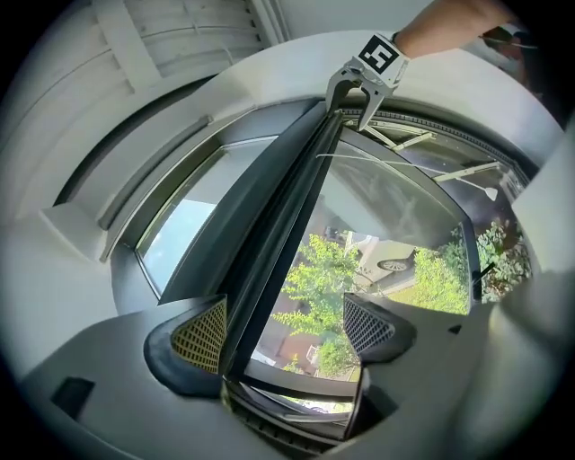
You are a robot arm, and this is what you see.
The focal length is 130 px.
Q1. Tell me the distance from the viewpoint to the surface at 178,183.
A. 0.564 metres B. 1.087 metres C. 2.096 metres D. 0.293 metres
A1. A.

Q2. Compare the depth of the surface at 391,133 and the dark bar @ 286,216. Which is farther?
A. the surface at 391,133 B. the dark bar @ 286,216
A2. A.

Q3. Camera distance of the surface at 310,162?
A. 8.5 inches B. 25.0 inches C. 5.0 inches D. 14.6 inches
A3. A.

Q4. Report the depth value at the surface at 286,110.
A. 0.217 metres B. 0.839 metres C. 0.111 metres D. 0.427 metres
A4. D.

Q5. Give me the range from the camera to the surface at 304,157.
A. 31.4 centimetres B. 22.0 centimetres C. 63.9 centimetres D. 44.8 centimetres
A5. B.

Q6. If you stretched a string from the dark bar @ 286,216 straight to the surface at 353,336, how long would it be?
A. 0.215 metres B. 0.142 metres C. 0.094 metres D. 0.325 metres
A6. B.

